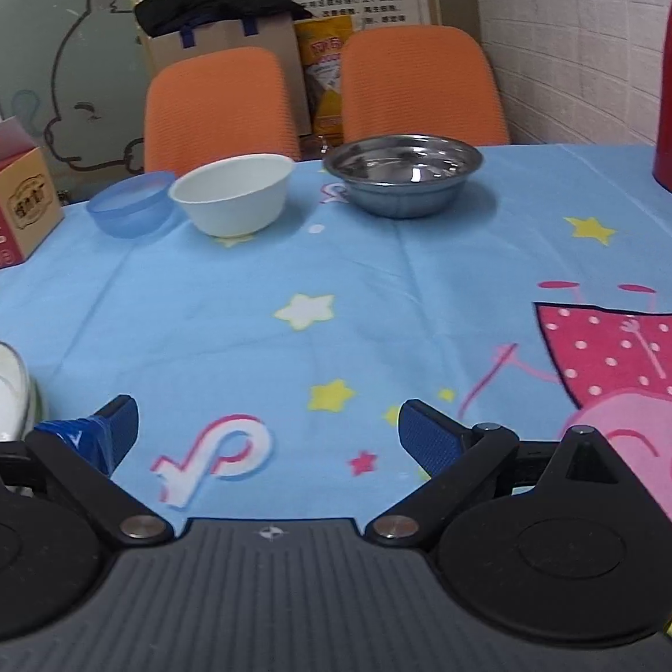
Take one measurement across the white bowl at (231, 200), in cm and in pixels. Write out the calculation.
Physical size ≈ 9.0 cm
Edge pixels: (183, 208), (287, 185)
Size in the image = √((287 - 183)² + (208 - 185)²) = 107 px
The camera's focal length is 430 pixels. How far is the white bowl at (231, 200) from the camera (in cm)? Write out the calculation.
Depth = focal length · physical size / size in the image = 430 · 9.0 / 107 = 36.2 cm
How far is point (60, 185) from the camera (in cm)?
163.3
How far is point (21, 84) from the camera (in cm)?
137.9
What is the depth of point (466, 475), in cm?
6.9
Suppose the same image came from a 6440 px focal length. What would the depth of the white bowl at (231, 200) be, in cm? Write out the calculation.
Depth = focal length · physical size / size in the image = 6440 · 9.0 / 107 = 541.7 cm
